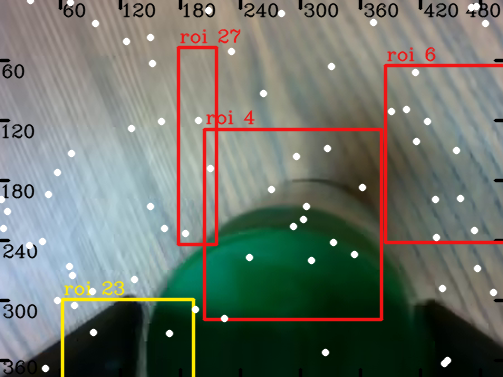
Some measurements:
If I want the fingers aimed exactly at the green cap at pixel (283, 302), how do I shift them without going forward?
0.1 cm to the left, 1.9 cm up
